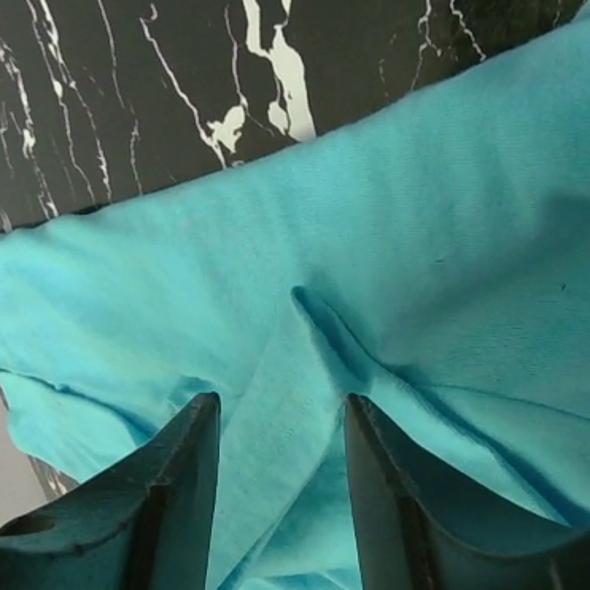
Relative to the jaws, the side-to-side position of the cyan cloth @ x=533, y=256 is 4.7 centimeters to the right.
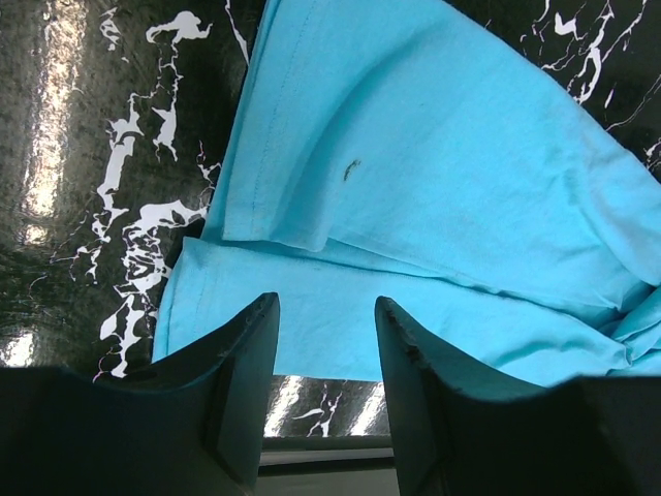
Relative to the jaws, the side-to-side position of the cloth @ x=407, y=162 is 4.0 centimeters to the right.
